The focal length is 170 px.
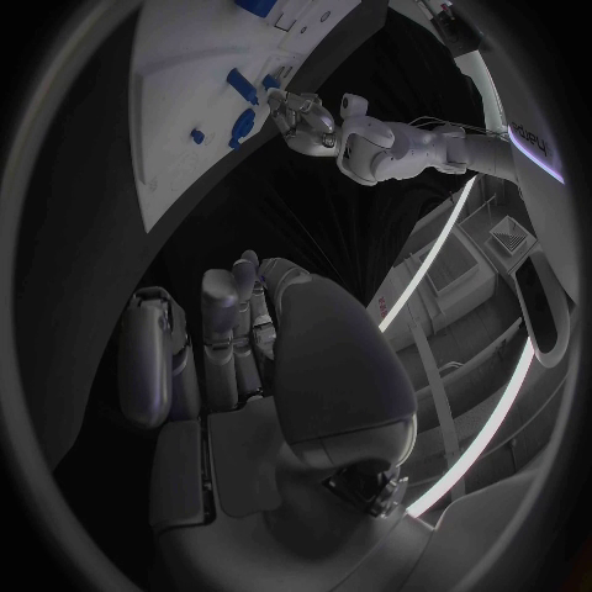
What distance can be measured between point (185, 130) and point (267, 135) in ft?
1.61

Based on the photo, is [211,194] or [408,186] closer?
[211,194]

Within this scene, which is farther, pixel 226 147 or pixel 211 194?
pixel 211 194

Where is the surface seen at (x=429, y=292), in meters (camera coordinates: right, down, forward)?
(1.833, -0.025, 1.771)

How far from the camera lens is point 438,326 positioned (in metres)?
1.66

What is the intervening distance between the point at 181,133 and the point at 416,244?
2.88m

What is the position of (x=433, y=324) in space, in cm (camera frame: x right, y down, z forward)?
(179.7, 30.3, 165.3)

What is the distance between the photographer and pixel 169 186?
0.19 metres

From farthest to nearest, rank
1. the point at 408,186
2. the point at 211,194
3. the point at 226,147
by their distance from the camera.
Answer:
the point at 408,186 → the point at 211,194 → the point at 226,147

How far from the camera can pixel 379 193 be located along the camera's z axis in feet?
2.91

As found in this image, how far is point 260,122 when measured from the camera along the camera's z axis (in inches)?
13.82

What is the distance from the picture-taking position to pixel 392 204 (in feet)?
3.13

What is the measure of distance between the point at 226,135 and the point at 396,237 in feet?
4.16

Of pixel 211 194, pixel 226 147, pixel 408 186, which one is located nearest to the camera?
pixel 226 147

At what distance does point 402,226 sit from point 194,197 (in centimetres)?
133.1

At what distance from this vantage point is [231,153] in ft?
1.14

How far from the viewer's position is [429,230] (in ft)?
6.64

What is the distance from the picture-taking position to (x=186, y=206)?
12.39 inches

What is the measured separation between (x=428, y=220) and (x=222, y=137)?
310.2 centimetres

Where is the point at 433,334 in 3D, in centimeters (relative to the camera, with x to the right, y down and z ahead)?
(185.7, 41.7, 169.7)

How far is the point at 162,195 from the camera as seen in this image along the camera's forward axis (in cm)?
18.6

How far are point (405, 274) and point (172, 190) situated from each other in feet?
8.82
